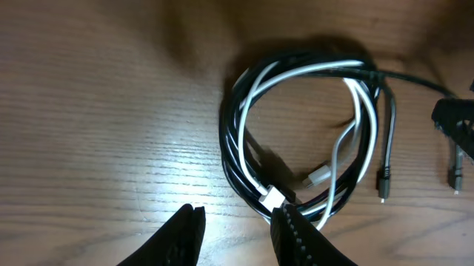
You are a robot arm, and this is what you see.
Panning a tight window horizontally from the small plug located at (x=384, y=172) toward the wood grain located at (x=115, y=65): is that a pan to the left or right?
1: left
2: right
1
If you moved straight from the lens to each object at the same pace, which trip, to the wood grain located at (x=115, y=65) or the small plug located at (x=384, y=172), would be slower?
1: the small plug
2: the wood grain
1
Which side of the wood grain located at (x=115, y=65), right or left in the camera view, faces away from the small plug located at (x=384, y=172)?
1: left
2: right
1
